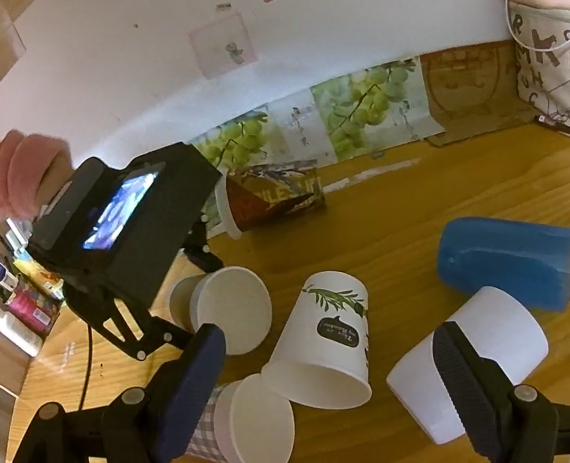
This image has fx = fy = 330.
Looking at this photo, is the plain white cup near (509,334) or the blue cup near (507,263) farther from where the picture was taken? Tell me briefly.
The blue cup is the farther one.

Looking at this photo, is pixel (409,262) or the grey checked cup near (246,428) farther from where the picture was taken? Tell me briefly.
Pixel (409,262) is the farther one.

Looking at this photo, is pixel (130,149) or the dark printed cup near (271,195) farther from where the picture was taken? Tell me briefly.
Pixel (130,149) is the farther one.

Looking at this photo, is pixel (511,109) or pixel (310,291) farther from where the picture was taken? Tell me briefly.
Pixel (511,109) is the farther one.

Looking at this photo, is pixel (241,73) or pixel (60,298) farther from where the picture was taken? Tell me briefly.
Pixel (60,298) is the farther one.

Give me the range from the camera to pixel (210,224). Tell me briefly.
Estimated at 0.451m.

